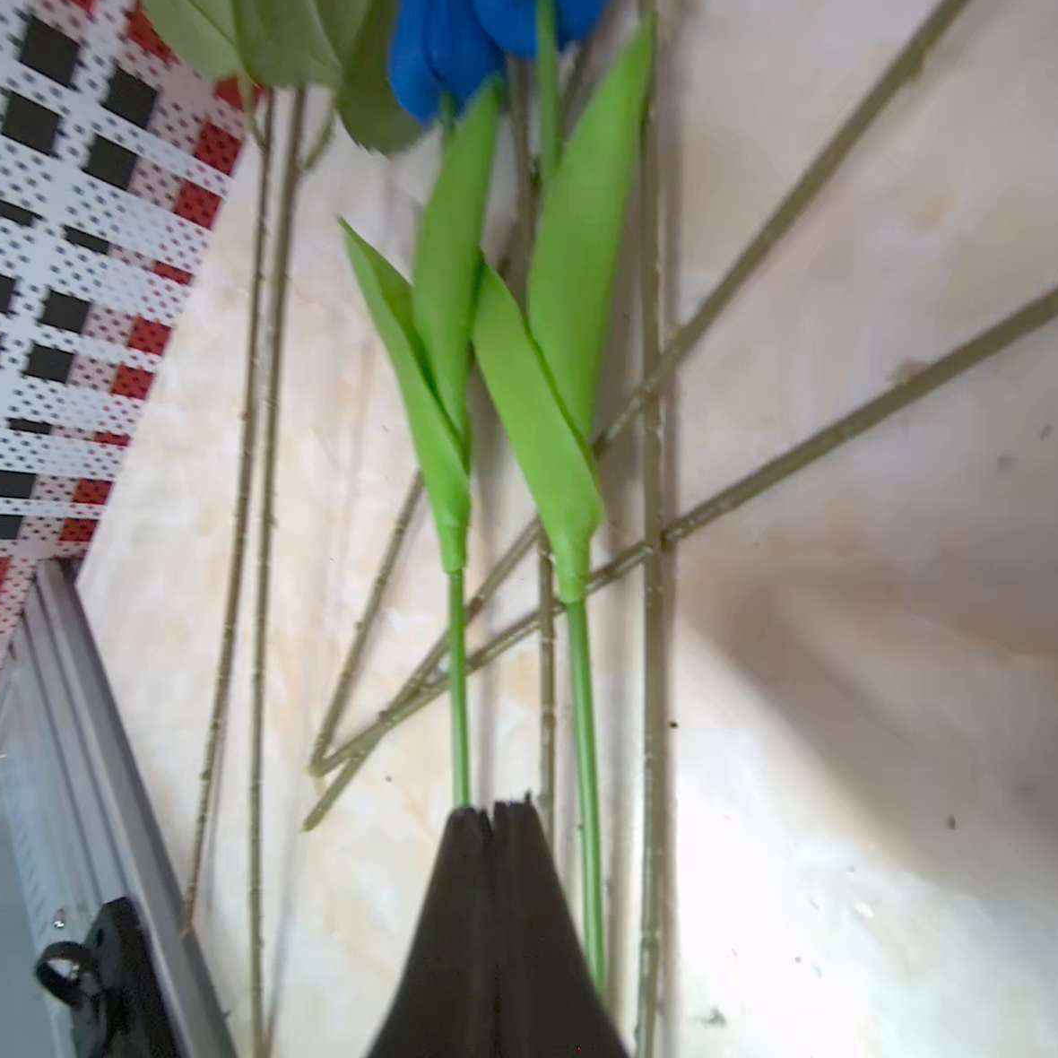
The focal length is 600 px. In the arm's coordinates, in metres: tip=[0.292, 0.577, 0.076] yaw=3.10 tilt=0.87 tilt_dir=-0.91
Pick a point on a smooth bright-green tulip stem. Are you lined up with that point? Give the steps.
Smooth bright-green tulip stem: pixel (573, 607)
Going straight down, the gripper lands at: (646, 776)
Error right in the image ≈ -0.010 m
Error up in the image ≈ 0.037 m
Image right, in the arm's axes = (cos(yaw), sin(yaw)) = (cos(3.10), sin(3.10)) = (-0.999, 0.042)
Image up, in the arm's axes = (-sin(yaw), cos(yaw)) = (-0.042, -0.999)
Move = error right × image right + error up × image up = -0.010 × (-0.999, 0.042) + 0.037 × (-0.042, -0.999) = (0.008, -0.037) m
Goal = tip + move = (0.292, 0.577) + (0.008, -0.037) = (0.300, 0.540) m
Length of the move = √(0.008² + (-0.037)²) = 0.038 m
Lined up (within 0.02 m)? 0.038 ≥ 0.02, so no
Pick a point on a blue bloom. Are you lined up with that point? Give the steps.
Blue bloom: pixel (447, 55)
Going straight down, the gripper lands at: (646, 776)
Error right in the image ≈ -0.032 m
Error up in the image ≈ 0.171 m
Image right, in the arm's axes = (cos(yaw), sin(yaw)) = (cos(3.10), sin(3.10)) = (-0.999, 0.042)
Image up, in the arm's axes = (-sin(yaw), cos(yaw)) = (-0.042, -0.999)
Move = error right × image right + error up × image up = -0.032 × (-0.999, 0.042) + 0.171 × (-0.042, -0.999) = (0.025, -0.172) m
Goal = tip + move = (0.292, 0.577) + (0.025, -0.172) = (0.317, 0.405) m
Length of the move = √(0.025² + (-0.172)²) = 0.174 m
Lined up (within 0.02 m)? 0.174 ≥ 0.02, so no
